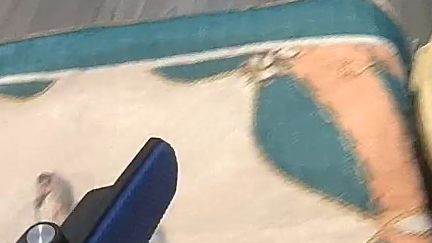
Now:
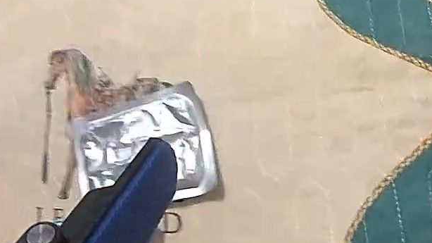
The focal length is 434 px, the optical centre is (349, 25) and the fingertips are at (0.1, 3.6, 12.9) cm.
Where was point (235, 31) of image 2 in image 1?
[187, 170]
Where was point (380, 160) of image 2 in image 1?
out of view
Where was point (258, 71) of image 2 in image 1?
[206, 206]
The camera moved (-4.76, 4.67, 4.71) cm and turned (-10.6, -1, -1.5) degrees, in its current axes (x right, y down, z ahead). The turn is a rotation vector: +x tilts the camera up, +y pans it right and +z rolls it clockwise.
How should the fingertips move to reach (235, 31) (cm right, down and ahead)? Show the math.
Match in image 1: (187, 170)
Lens distortion: too large to triangulate
Estimated depth ≈ 27.2 cm
Right of the camera ≈ -7.4 cm
Down from the camera ≈ 0.4 cm
From the fingertips = (right, down, depth) - fingertips = (-7.4, 0.4, 27.2) - (0.1, 3.6, 12.9) = (-7.5, -3.2, 14.3) cm
Would the fingertips close on that exact spot? no
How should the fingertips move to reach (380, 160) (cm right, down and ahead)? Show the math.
Match in image 1: out of view, so can't triangulate
Estimated depth ≈ 22.9 cm
Right of the camera ≈ 1.7 cm
Down from the camera ≈ 7.4 cm
From the fingertips = (right, down, depth) - fingertips = (1.7, 7.4, 22.9) - (0.1, 3.6, 12.9) = (1.6, 3.8, 10.0) cm
Would the fingertips close on that exact spot? no
